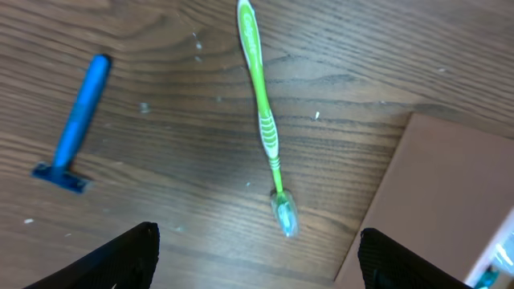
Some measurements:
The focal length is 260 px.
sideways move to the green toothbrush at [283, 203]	0.021 m right
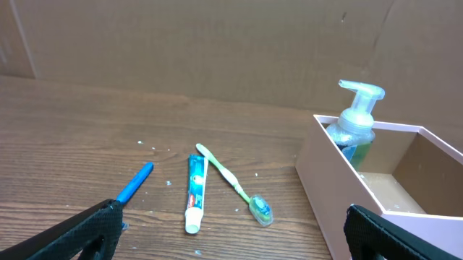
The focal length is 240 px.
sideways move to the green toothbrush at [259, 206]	0.034 m right
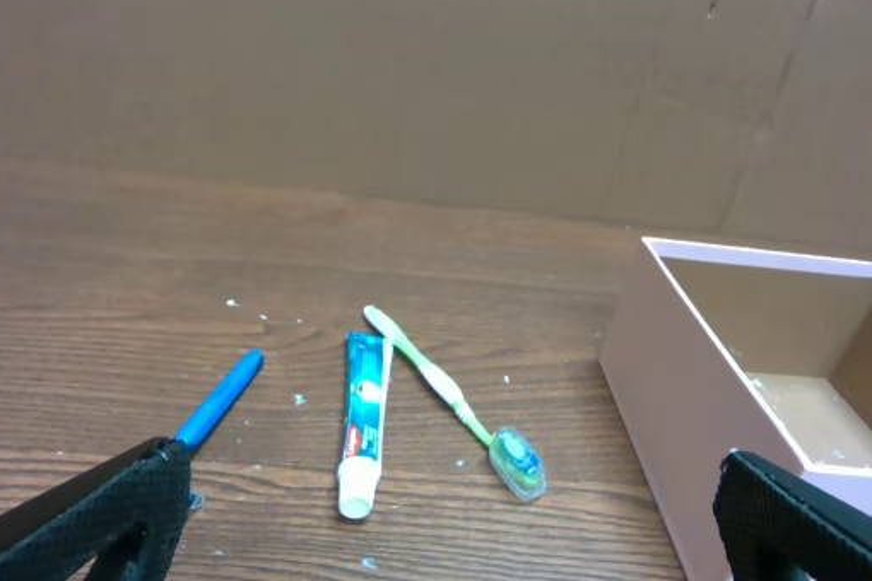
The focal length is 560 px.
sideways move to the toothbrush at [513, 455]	0.034 m right
